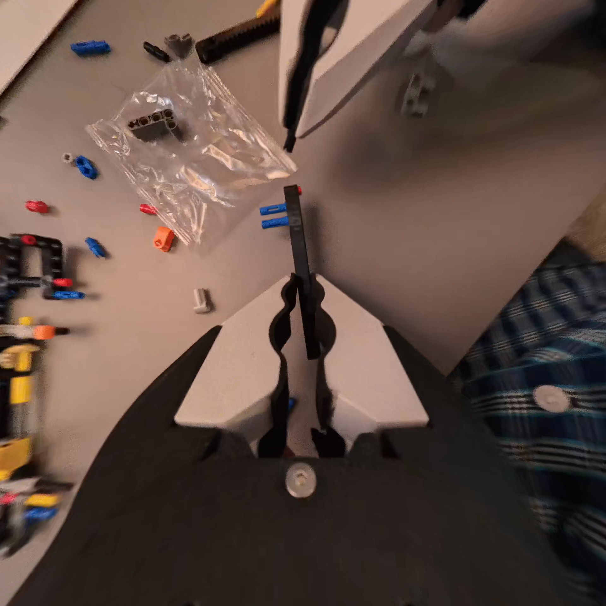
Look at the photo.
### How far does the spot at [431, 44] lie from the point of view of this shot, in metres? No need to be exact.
Close to 0.17 metres.

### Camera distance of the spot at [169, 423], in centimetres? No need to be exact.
About 6 centimetres.

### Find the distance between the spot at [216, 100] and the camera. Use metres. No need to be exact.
0.17 metres from the camera.

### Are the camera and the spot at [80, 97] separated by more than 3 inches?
yes

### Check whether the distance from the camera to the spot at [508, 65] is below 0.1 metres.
no

